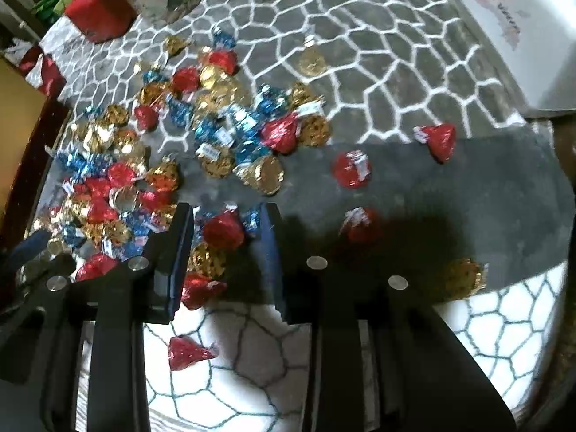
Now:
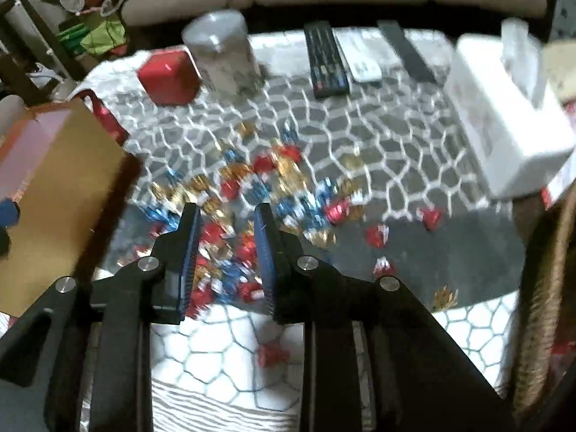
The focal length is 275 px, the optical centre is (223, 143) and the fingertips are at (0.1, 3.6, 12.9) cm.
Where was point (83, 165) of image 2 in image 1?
out of view
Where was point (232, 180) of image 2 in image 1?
[146, 105]
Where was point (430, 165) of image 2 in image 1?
[429, 64]
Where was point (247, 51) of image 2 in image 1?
out of view
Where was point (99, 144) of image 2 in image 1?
[14, 92]
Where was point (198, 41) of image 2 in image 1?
out of view
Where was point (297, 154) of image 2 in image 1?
[231, 62]
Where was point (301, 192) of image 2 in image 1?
[227, 107]
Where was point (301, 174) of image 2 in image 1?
[232, 85]
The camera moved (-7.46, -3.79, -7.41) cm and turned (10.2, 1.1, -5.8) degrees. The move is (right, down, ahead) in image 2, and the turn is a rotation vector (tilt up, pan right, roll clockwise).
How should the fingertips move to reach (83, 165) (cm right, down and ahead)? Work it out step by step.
In image 1: out of view, so can't triangulate
Estimated depth: about 27.1 cm
Right of the camera: about -15.3 cm
Down from the camera: about 2.4 cm
From the fingertips = (right, down, depth) - fingertips = (-15.3, 2.4, 27.1) - (0.1, 3.6, 12.9) = (-15.4, -1.2, 14.2) cm
If I closed now, would that point be between the fingertips? no
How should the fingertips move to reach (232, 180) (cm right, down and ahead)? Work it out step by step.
In image 1: (146, 105)
Lens distortion: small
Corrected for the turn = (146, 105) rotated by (-10.2, -1.1, 5.8) degrees = (143, 146)
Parallax in x = 143 - 232 = -89 px
Pixels from centre = 143 - 223 = -80 px
Depth = (focal length * move right - pixels from centre * move ahead) / parallax = (275 * (-7.46) - (-80) * (-7.41)) / (-89) = (-2051.5 - 592.8) / (-89) = -2644.3 / (-89) = 29.7 cm
Right of the camera = (x - centre x) * depth / focal length = (232 - 223) * 29.7 / 275 = 1.0 cm
Down from the camera = (y - centre y) * depth / focal length = (180 - 143) * 29.7 / 275 = 4.0 cm
From the fingertips = (right, down, depth) - fingertips = (1.0, 4.0, 29.7) - (0.1, 3.6, 12.9) = (0.9, 0.4, 16.8) cm
If I closed now, would that point be between the fingertips? no
